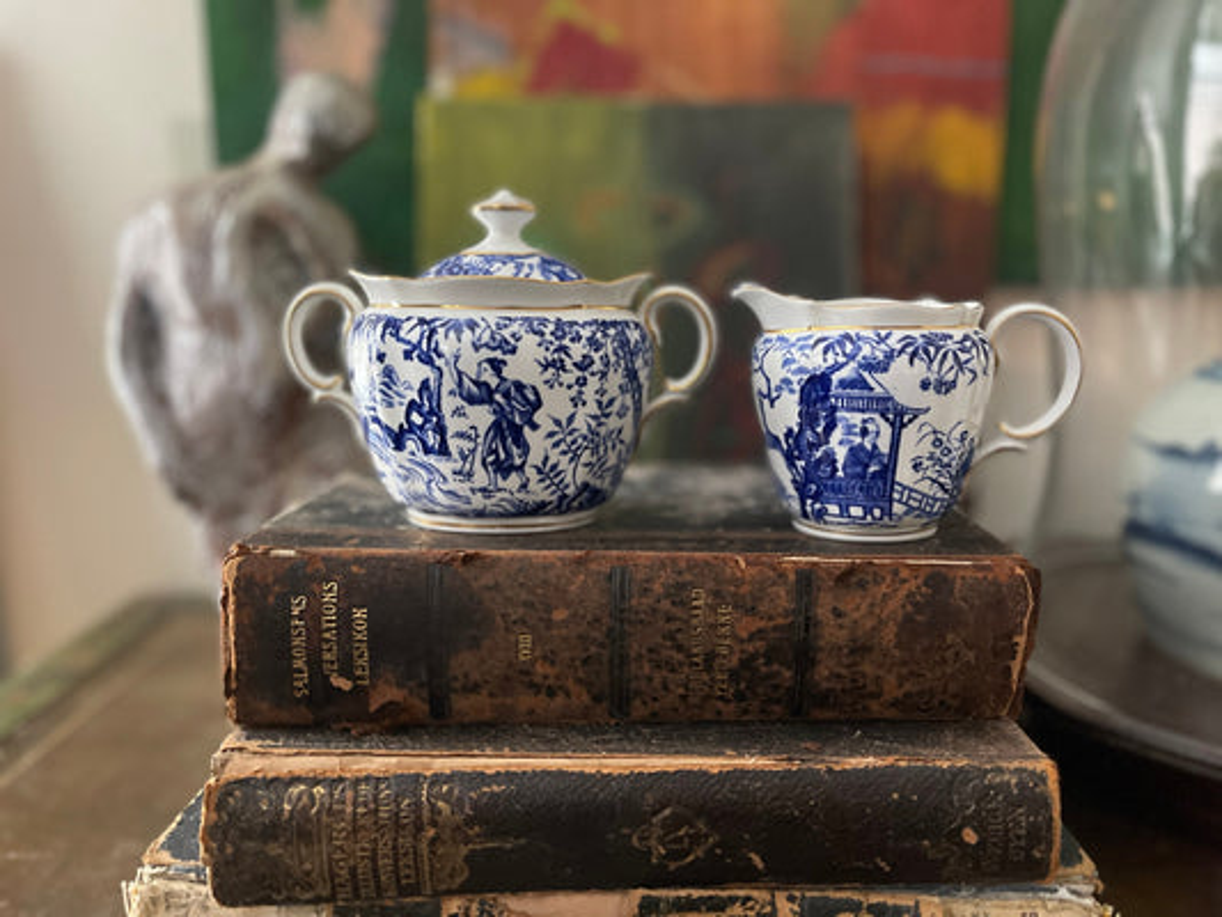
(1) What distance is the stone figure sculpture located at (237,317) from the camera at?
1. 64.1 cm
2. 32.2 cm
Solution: 1
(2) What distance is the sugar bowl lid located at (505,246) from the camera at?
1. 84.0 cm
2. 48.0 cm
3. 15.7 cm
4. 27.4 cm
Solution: 2
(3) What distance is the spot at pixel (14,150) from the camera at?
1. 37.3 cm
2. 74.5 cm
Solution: 2
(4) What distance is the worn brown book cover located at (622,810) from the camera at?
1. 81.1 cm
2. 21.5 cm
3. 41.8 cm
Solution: 3
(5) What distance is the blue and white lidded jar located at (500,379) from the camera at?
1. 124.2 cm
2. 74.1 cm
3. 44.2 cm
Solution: 3
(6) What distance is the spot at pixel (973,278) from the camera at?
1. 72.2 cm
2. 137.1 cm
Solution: 1
